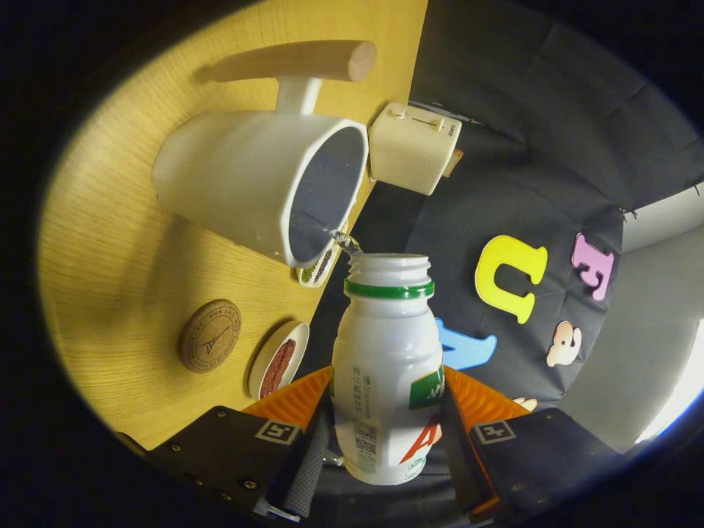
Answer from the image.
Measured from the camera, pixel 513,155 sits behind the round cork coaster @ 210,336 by 0.597m.
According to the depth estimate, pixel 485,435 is 0.053m from the camera.
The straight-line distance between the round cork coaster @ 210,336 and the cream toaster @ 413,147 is 0.430m.
